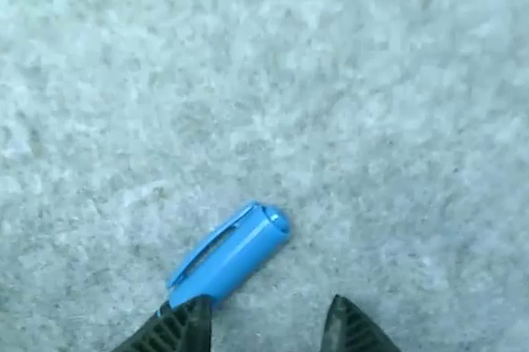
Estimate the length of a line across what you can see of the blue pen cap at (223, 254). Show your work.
True span: about 1.5 cm
Endpoints: (207, 237), (244, 278)
Apparent span = sqrt((244 - 207)^2 + (278 - 237)^2) = 55 px
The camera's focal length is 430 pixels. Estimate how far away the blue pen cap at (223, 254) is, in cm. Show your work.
Distance from the camera = focal length * true span / apparent span = 430 * 1.5 / 55 = 11.7 cm
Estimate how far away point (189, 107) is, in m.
0.111
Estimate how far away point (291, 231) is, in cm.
12.1
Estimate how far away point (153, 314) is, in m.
0.131
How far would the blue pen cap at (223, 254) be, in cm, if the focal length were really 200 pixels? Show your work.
Distance from the camera = focal length * true span / apparent span = 200 * 1.5 / 55 = 5.5 cm
